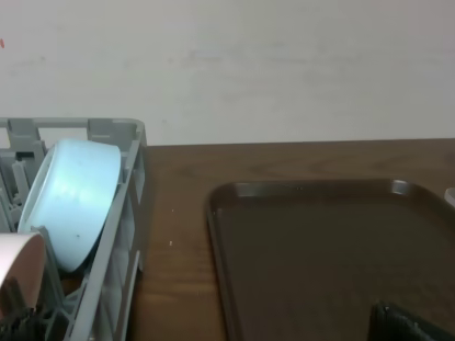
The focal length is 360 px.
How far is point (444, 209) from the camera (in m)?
0.433
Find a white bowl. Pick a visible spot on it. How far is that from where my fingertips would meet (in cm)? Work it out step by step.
Where the fingertips would meet: pixel (196, 324), depth ≈ 9.5 cm
White bowl: pixel (74, 186), depth ≈ 26.7 cm
Forward = object depth − fingertip depth = 26.7 − 9.5 = 17.2 cm
Right of the fingertips ≈ -9.4 cm
Down from the fingertips ≈ -4.2 cm
Total distance = √(forward² + right² + down²) = √(17.2² + (-9.4)² + (-4.2)²) = 20.0 cm
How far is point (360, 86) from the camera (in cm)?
59.1
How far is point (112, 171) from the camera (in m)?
0.287
